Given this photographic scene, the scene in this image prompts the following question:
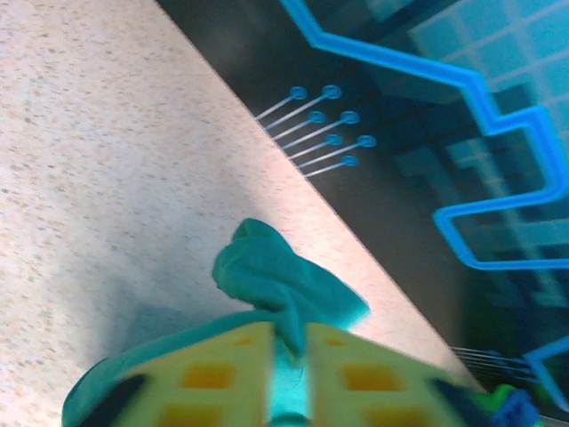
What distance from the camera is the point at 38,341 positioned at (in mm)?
288

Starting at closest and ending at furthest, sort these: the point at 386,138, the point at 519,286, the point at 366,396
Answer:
1. the point at 366,396
2. the point at 386,138
3. the point at 519,286

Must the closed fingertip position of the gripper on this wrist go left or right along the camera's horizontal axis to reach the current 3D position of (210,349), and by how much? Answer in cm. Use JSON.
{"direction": "left", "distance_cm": 1.7}

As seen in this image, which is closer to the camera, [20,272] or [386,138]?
[20,272]

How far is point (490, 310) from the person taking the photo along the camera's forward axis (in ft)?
1.83

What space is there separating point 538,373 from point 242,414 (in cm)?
79.3

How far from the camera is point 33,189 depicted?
30.0 centimetres

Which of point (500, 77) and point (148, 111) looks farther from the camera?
point (148, 111)

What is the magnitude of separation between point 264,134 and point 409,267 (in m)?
0.32

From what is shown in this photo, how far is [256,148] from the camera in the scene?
1.523 feet

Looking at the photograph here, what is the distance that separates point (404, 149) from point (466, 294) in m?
0.30

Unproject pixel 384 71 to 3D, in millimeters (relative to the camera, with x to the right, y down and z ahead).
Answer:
(100, -141, 344)

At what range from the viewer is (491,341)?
62.6cm

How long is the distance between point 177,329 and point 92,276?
0.335 ft

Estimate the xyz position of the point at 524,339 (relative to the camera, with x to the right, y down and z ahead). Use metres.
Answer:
(0.403, 0.212, 0.575)

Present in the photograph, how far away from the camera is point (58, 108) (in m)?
0.32

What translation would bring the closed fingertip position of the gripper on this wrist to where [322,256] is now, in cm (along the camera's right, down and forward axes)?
(5.5, 3.0, 42.1)

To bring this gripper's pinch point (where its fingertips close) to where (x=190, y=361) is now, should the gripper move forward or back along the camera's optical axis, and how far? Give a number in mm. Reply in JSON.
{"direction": "back", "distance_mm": 24}

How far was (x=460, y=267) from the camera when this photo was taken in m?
0.51

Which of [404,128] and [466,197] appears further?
[466,197]

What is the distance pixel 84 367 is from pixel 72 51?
0.30 meters

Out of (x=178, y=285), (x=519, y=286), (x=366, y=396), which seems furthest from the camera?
(x=519, y=286)

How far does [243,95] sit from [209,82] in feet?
0.15

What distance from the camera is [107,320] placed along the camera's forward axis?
32.2cm

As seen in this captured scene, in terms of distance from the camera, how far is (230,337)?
0.261ft

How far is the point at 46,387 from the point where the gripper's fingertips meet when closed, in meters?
0.30

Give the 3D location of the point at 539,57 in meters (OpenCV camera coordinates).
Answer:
(0.207, -0.126, 0.278)
